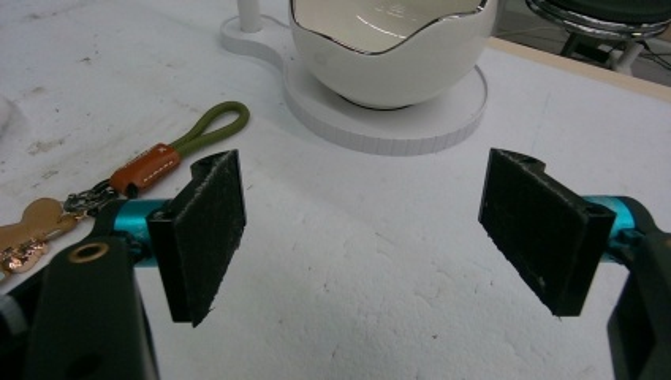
How must the keychain located at (49,217) translate in the camera frame (left/right, up/down, forward/back) to arrive where the bowl located at (388,51) is? Give it in metres.
Answer: right by 0.19 m, then up by 0.09 m, then forward by 0.00 m
Is the orange tag located at (157,162) found to the left or right of the keychain located at (49,217) in this wrist-cam image?
Answer: right
Looking at the gripper camera image, is the orange tag located at (157,162) narrower than 0.034 m?
Answer: yes
In image coordinates, must the orange tag located at (157,162) move up or down to reach the bowl located at (388,51)?
Answer: up
